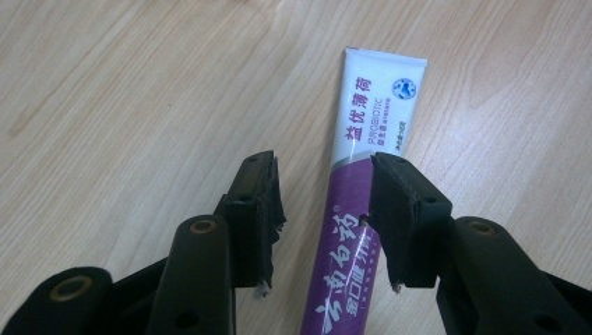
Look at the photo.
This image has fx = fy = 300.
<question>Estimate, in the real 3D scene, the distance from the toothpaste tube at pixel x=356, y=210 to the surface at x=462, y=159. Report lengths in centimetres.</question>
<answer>7.3 cm</answer>
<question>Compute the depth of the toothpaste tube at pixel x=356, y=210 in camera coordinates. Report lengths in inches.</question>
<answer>5.7 in</answer>
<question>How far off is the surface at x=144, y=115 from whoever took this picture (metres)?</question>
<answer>0.181 m</answer>
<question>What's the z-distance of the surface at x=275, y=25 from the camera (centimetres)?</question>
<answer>18.5 cm</answer>
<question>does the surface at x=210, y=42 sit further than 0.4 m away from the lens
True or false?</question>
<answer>false</answer>
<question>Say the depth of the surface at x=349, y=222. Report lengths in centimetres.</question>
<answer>14.4 cm</answer>
